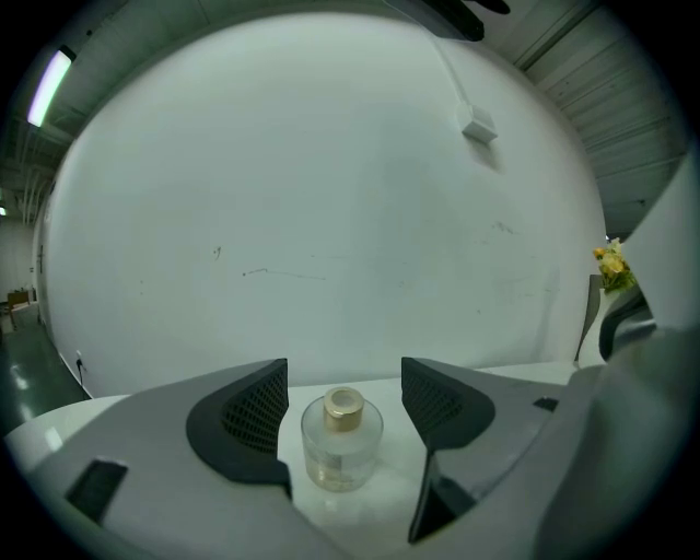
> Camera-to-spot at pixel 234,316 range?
It's about 24.0 centimetres away.
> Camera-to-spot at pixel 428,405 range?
It's about 6.4 centimetres away.
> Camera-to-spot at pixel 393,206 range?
It's about 25.6 centimetres away.
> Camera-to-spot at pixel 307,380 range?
It's about 25.7 centimetres away.
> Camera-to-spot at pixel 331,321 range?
It's about 25.6 centimetres away.
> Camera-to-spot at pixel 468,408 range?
It's about 4.3 centimetres away.
